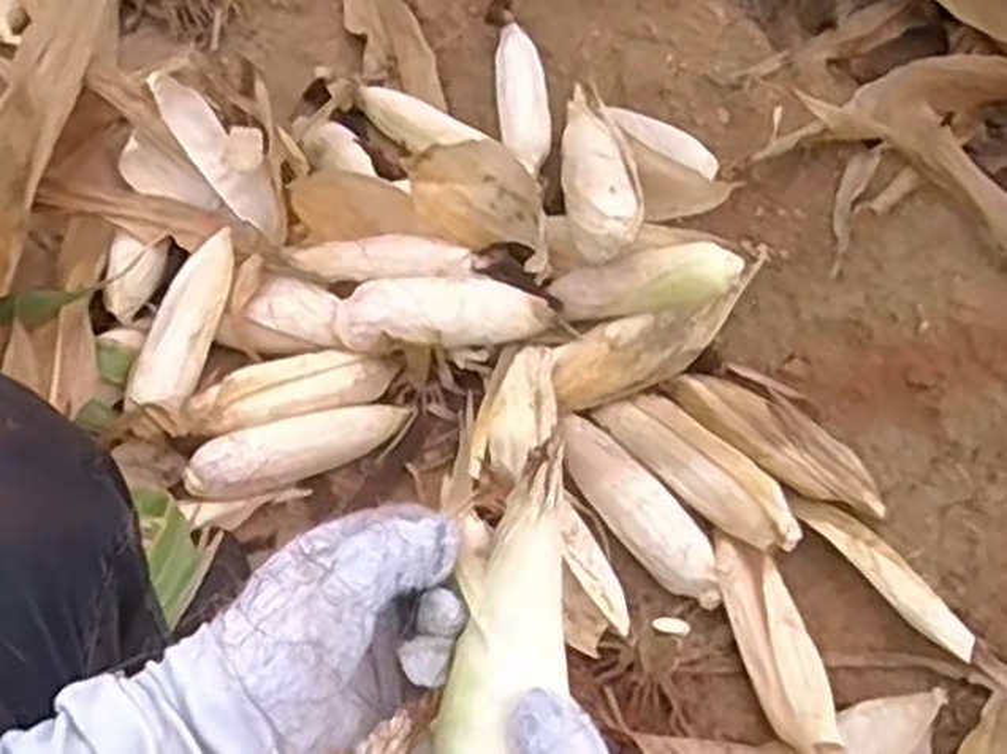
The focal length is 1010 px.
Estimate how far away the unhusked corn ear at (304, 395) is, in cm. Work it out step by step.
Opposite edges: (184, 410), (397, 365)
True span ≈ 20.3 cm
Apparent span = √((397 - 184)² + (410 - 365)²) = 218 px
Distance from the camera = focal length × true span / apparent span = 1010 × 20.3 / 218 = 94.1 cm
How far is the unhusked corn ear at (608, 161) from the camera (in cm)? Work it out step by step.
Opposite edges: (576, 82), (611, 259)
True span ≈ 18.0 cm
Apparent span = √((611 - 576)² + (259 - 82)²) = 180 px
Distance from the camera = focal length × true span / apparent span = 1010 × 18.0 / 180 = 101.0 cm
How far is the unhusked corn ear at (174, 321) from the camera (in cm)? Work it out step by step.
Opposite edges: (227, 227), (150, 405)
True span ≈ 18.0 cm
Apparent span = √((227 - 150)² + (405 - 227)²) = 194 px
Distance from the camera = focal length × true span / apparent span = 1010 × 18.0 / 194 = 93.7 cm
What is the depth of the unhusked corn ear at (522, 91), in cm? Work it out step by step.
Opposite edges: (514, 22), (532, 175)
True span ≈ 16.7 cm
Apparent span = √((532 - 514)² + (175 - 22)²) = 154 px
Distance from the camera = focal length × true span / apparent span = 1010 × 16.7 / 154 = 109.5 cm
